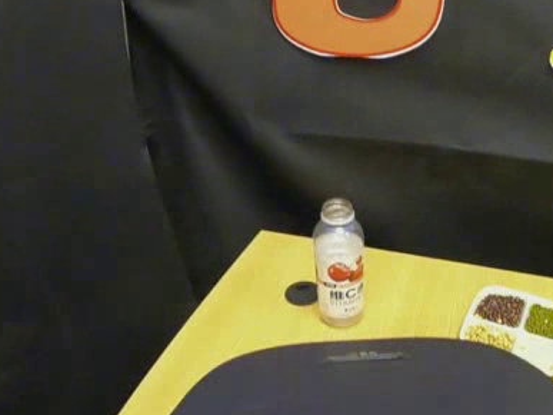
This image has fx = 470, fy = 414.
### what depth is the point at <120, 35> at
76.5 cm

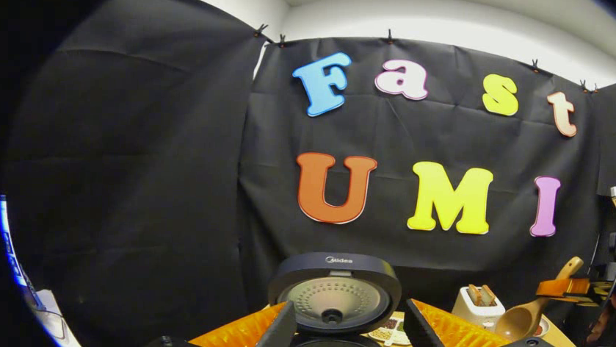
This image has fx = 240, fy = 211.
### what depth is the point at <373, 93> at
93.3 cm

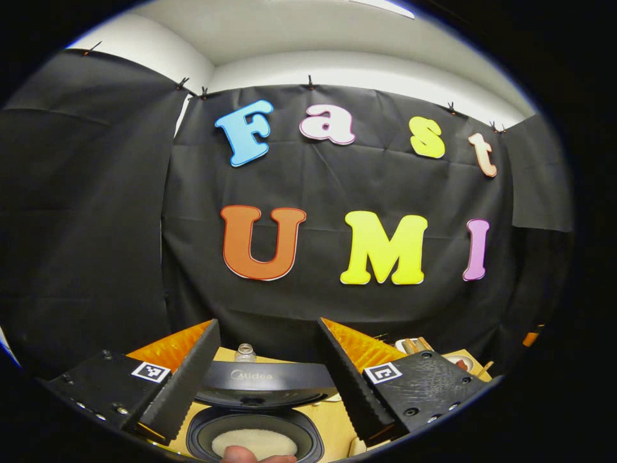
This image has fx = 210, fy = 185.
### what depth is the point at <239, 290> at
71.0 cm

